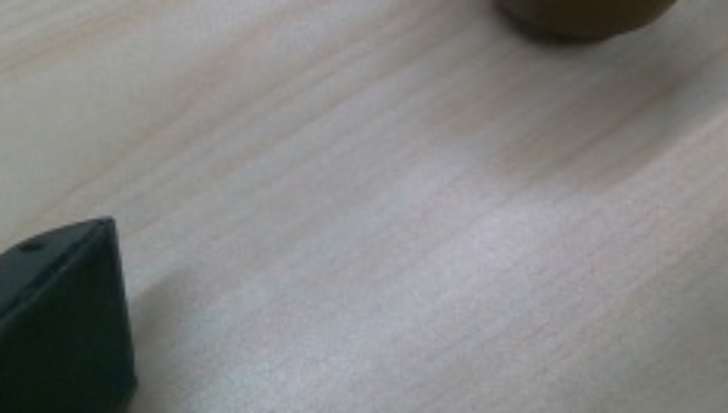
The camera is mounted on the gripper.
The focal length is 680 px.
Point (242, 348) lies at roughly 104 millimetres from the camera.
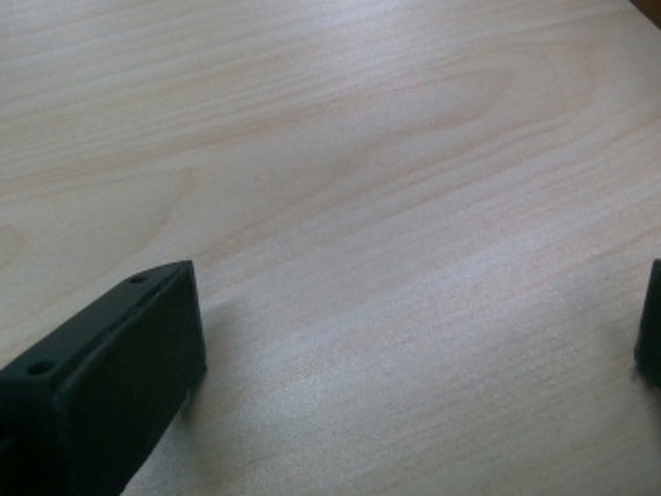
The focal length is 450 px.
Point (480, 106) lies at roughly 130 millimetres from the camera.
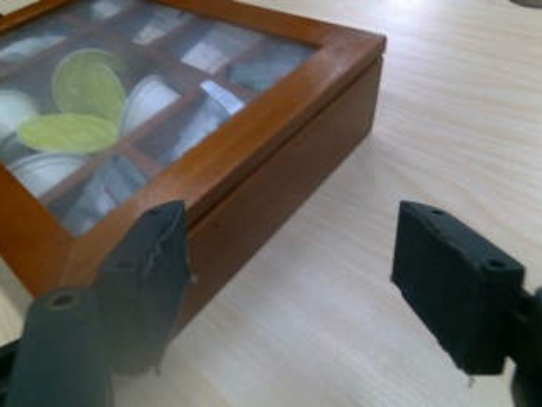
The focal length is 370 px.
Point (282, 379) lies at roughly 153 millimetres from the camera.
